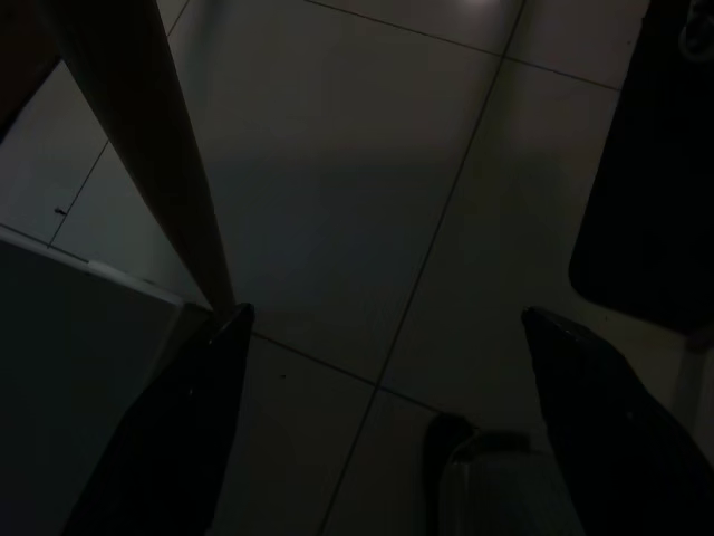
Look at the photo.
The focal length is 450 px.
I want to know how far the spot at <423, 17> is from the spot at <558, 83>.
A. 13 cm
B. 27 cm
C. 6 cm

B.

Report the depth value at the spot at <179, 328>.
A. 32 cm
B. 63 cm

B.

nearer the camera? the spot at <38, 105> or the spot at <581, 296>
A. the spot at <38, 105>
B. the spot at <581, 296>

B.

